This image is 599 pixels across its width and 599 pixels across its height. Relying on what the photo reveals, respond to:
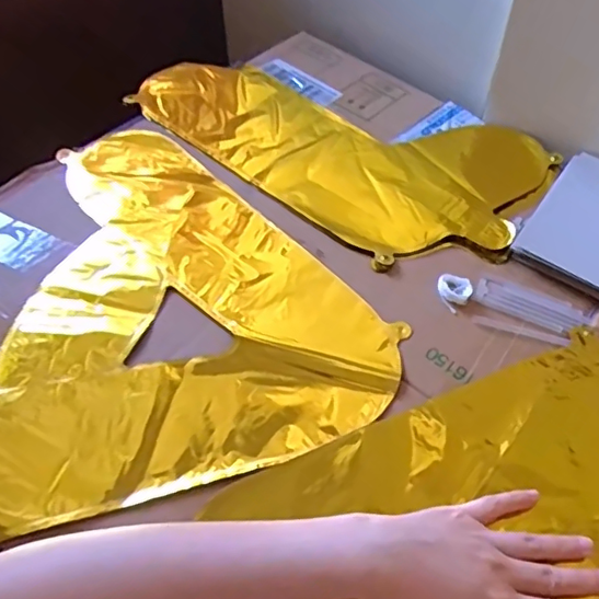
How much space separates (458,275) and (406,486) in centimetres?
19.3

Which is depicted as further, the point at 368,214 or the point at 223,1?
the point at 223,1

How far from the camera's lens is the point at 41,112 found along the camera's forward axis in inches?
36.23

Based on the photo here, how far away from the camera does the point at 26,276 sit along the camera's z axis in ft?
1.852

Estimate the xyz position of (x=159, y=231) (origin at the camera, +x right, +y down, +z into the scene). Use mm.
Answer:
(-120, -59, 563)

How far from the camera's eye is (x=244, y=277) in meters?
0.530

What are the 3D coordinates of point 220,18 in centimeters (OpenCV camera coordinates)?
(-12.3, -44.9, 101.8)

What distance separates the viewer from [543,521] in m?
0.407

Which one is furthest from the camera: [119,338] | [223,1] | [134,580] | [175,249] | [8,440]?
[223,1]

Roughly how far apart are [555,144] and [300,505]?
45.3 centimetres

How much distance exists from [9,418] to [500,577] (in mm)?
336

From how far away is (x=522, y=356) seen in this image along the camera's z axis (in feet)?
1.582

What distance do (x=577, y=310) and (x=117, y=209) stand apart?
0.427 m

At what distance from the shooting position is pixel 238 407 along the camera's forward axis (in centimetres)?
45.9

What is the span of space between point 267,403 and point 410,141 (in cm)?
33.6

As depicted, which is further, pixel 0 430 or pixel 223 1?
pixel 223 1

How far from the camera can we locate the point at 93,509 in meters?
0.419

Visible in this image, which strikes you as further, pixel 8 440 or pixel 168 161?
pixel 168 161

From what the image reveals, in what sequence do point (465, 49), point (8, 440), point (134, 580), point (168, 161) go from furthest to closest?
point (465, 49), point (168, 161), point (8, 440), point (134, 580)

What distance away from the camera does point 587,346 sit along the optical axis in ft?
1.596

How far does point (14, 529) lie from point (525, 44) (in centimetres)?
58.0

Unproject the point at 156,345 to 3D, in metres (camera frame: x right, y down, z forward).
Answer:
(-0.106, 0.034, 0.490)

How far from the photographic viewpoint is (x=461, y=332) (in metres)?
0.499
